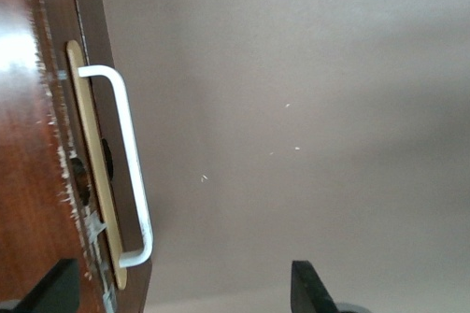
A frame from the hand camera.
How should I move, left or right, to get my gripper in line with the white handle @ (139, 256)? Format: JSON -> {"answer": "left"}
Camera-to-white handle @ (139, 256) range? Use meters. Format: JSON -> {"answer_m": 0.307}
